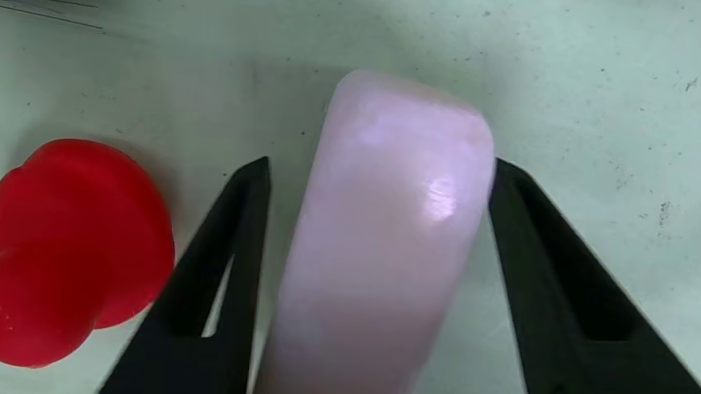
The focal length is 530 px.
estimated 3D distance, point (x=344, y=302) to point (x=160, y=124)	78 millimetres.
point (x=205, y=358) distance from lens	84 millimetres.
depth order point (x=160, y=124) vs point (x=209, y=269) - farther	Point (x=160, y=124).
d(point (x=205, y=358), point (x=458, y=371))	95 millimetres.
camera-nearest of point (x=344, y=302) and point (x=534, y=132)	Point (x=344, y=302).
